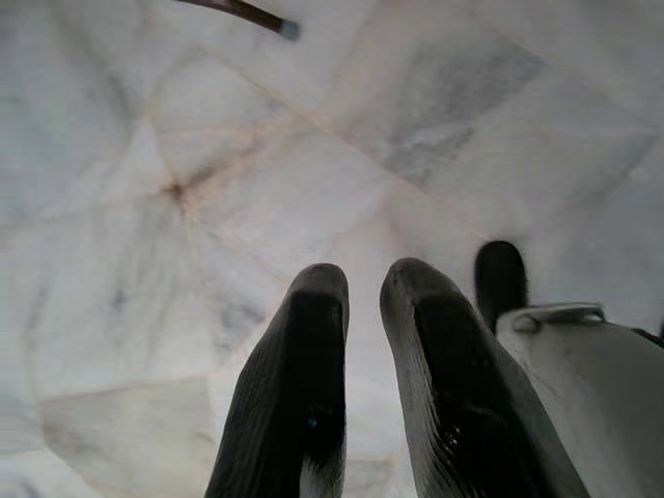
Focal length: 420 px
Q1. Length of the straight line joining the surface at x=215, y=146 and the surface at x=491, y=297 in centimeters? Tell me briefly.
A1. Close to 49.9 cm.

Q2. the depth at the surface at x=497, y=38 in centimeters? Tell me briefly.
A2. Roughly 61.7 cm from the viewpoint.

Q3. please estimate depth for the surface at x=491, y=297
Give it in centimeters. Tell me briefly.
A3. Looks like 60.4 cm.

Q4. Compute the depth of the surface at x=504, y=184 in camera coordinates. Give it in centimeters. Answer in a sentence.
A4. The camera is 62.0 cm from the surface at x=504, y=184.

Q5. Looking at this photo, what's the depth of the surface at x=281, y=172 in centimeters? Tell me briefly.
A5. Close to 68.5 cm.

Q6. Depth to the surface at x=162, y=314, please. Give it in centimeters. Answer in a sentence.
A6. The camera is 74.0 cm from the surface at x=162, y=314.

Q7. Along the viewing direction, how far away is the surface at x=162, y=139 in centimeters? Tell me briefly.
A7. Depth: 75.3 cm.

